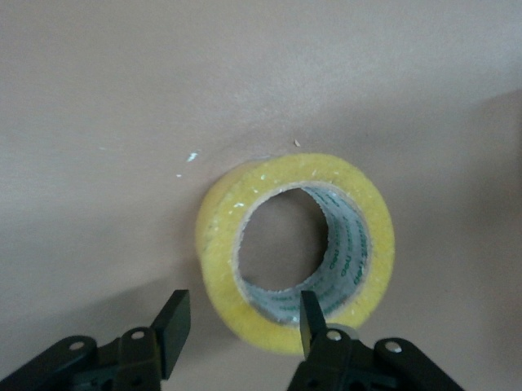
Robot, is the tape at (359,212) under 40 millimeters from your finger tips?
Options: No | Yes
No

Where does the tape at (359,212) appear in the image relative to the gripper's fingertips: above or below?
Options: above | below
above

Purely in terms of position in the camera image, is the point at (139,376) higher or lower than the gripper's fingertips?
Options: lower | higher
lower

